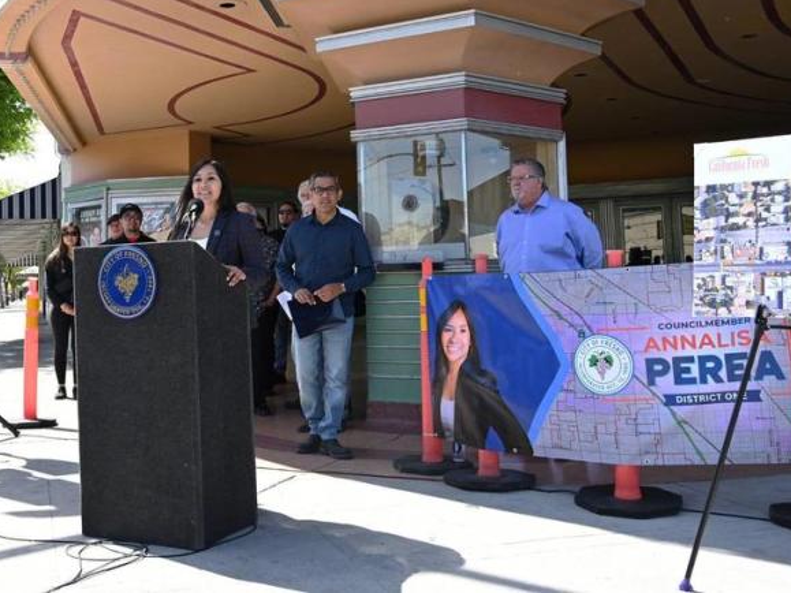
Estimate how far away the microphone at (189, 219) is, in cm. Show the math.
Opposite edges: (197, 199), (178, 239)
Actual size parallel to the image plane: about 26.6 cm
Size in pixels = sqrt((197 - 178)^2 + (239 - 199)^2) = 44 px
Focal length: about 950 px
Depth = focal length * actual size / size in pixels = 950 * 26.6 / 44 = 574.3 cm
